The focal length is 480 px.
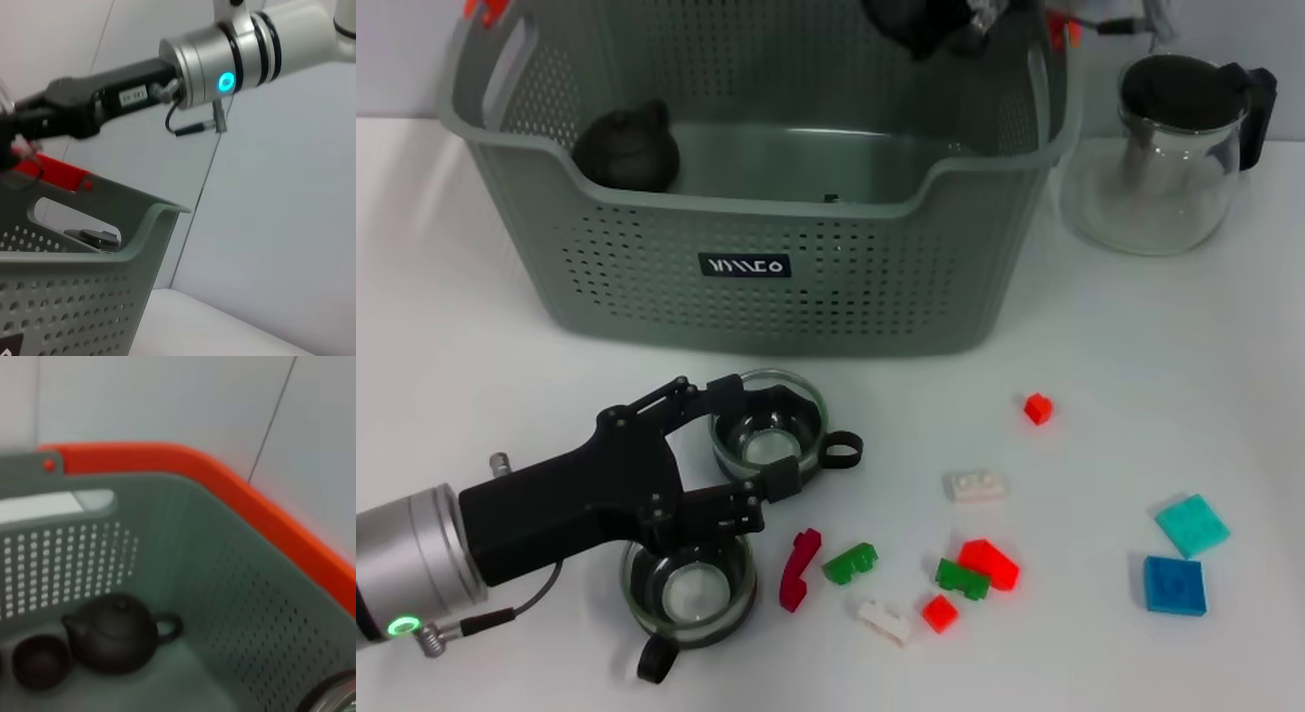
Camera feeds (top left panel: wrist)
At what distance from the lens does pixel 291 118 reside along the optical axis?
869 millimetres

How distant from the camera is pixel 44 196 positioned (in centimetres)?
45.8

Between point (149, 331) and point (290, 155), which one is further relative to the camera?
point (290, 155)

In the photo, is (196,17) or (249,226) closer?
(196,17)

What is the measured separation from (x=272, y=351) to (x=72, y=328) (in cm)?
51.7

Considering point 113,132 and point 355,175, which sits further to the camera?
point 355,175

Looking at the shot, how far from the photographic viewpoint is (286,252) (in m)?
0.849

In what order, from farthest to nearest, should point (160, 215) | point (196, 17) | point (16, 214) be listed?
point (196, 17)
point (16, 214)
point (160, 215)

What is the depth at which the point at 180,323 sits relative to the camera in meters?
0.714

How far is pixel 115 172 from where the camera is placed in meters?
0.689

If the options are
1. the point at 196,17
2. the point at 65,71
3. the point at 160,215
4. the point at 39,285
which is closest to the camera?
the point at 39,285

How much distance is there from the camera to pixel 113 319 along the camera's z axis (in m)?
0.317

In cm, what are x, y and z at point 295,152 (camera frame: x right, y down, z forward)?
(21.0, -4.6, 86.1)

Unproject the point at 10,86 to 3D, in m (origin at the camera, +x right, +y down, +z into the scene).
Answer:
(-0.172, -0.093, 0.502)

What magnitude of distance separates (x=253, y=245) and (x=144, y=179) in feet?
0.830

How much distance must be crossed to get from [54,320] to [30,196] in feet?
0.728

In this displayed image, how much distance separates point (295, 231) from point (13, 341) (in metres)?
0.671

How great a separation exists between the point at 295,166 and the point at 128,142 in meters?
0.326

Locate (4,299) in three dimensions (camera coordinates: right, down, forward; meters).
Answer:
(-0.081, 0.057, 0.229)

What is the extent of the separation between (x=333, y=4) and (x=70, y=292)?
30.31 inches

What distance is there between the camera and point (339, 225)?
0.822 meters

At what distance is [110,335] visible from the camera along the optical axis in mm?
321

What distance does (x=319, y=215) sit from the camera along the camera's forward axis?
32.89 inches
